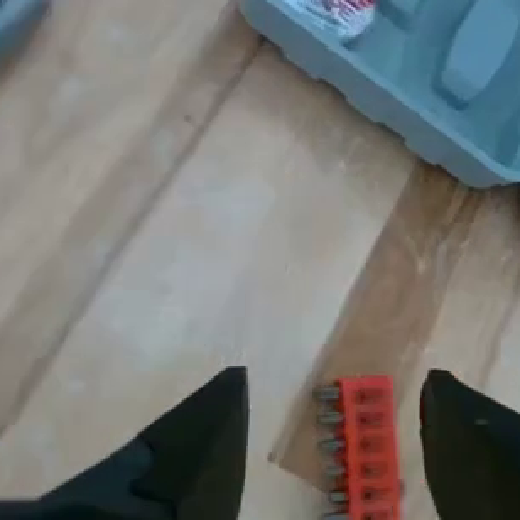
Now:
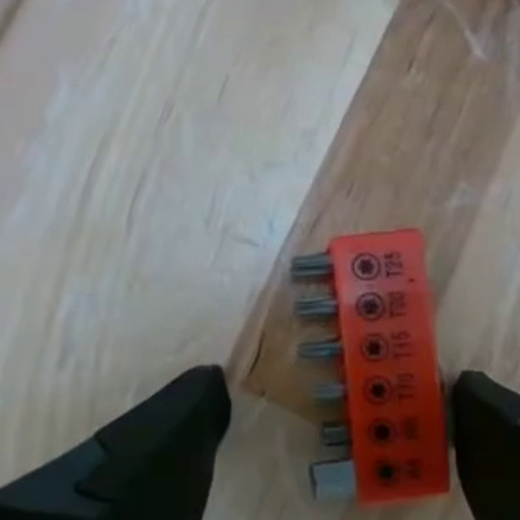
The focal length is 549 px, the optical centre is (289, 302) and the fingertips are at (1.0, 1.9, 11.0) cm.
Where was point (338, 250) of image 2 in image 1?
[345, 385]
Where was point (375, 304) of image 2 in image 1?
[367, 419]
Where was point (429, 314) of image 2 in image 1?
[394, 427]
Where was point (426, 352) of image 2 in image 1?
[392, 449]
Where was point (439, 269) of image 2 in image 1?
[396, 398]
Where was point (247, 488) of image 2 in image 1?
out of view
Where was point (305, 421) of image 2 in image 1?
[318, 489]
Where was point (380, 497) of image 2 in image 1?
out of view
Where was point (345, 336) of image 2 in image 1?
[349, 436]
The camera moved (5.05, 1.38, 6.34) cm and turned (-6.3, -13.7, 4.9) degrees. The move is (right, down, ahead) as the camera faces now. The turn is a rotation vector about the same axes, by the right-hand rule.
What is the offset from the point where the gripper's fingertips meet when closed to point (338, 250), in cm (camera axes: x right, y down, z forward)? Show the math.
Match in image 1: (345, 385)
Lens distortion: small
Without the rotation = (345, 385) rotated by (6.3, 13.7, -4.9) degrees = (487, 316)
Shift in x = 487 - 338 = 149 px
Pixels from centre = 487 - 289 = 198 px
Depth = (focal length * move right - pixels from centre * move ahead) / shift = (549 * 5.05 - 198 * 6.34) / 149 = (2772.45 - 1255.32) / 149 = 1517.13 / 149 = 10.2 cm
Right of the camera = (x - centre x) * depth / focal length = (338 - 289) * 10.2 / 549 = 0.9 cm
Down from the camera = (y - centre y) * depth / focal length = (250 - 302) * 10.2 / 549 = -1.0 cm
From the fingertips = (right, down, depth) - fingertips = (0.9, -1.0, 10.2) - (1.0, 1.9, 11.0) = (-0.1, -2.9, -0.8) cm
Would the fingertips close on that exact spot? no
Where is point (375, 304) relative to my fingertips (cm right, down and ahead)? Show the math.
Match in image 1: (367, 419)
Lens distortion: small
Without the rotation = (367, 419) rotated by (6.3, 13.7, -4.9) degrees = (514, 349)
Shift in x = 514 - 375 = 139 px
Pixels from centre = 514 - 289 = 225 px
Depth = (focal length * move right - pixels from centre * move ahead) / shift = (549 * 5.05 - 225 * 6.34) / 139 = (2772.45 - 1426.5) / 139 = 1345.95 / 139 = 9.7 cm
Right of the camera = (x - centre x) * depth / focal length = (375 - 289) * 9.7 / 549 = 1.5 cm
Down from the camera = (y - centre y) * depth / focal length = (304 - 302) * 9.7 / 549 = 0.0 cm
From the fingertips = (right, down, depth) - fingertips = (1.5, 0.0, 9.7) - (1.0, 1.9, 11.0) = (0.5, -1.9, -1.3) cm
Would the fingertips close on that exact spot? no
